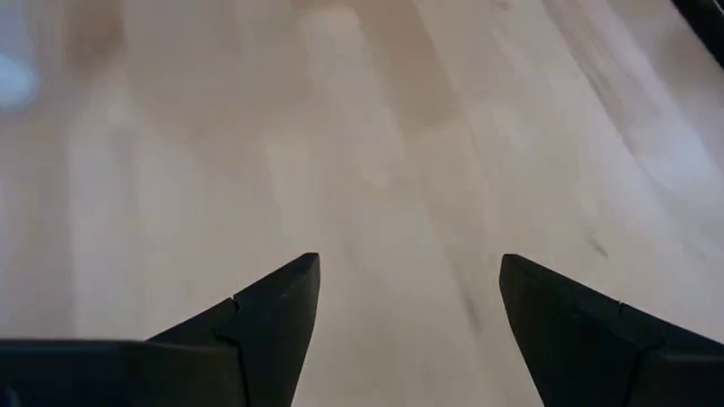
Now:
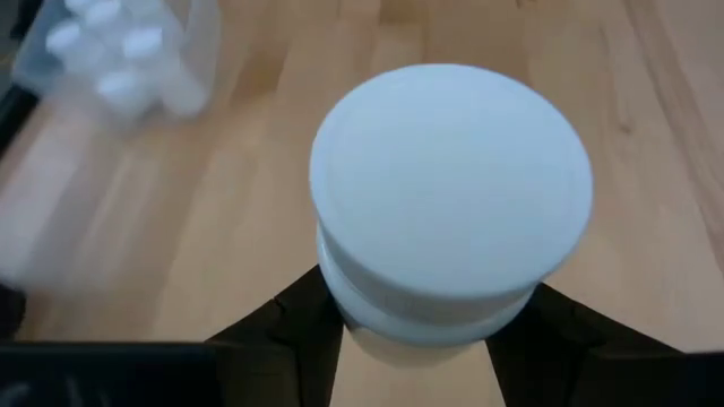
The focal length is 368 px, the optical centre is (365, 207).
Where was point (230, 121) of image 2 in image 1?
[83, 102]
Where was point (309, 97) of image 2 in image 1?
[173, 51]
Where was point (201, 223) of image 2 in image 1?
[96, 227]
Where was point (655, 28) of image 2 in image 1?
out of view
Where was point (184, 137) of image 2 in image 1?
[29, 137]
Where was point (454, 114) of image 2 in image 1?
out of view
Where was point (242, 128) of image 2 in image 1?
[103, 106]
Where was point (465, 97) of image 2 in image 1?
out of view
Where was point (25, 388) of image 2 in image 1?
on the gripper
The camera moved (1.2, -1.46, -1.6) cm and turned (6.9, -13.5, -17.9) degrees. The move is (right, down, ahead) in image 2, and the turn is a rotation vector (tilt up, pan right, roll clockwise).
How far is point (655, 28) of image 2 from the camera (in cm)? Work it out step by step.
In image 1: out of view, so can't triangulate
Depth: about 32.5 cm
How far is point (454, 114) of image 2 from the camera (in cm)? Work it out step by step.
In image 1: out of view, so can't triangulate
Depth: about 5.7 cm
